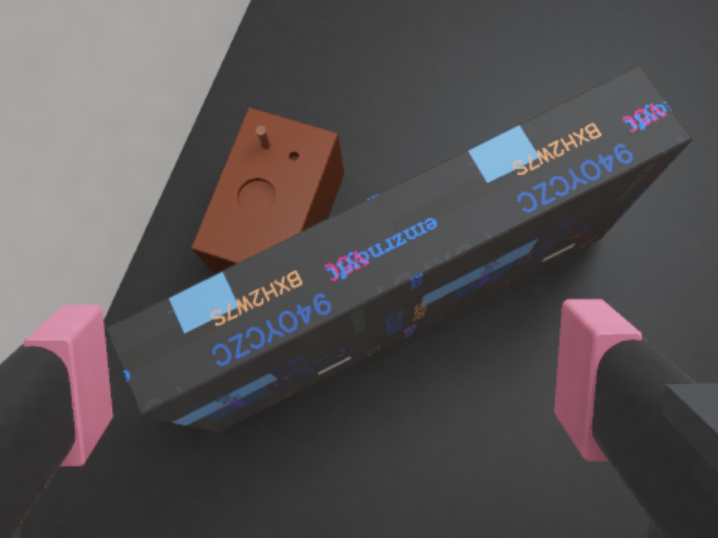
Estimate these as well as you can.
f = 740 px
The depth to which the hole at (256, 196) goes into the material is 0.4 cm.
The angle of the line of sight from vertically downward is 15°.
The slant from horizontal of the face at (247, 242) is 0°.
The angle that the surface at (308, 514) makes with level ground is 0°.
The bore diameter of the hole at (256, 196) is 2.0 cm.
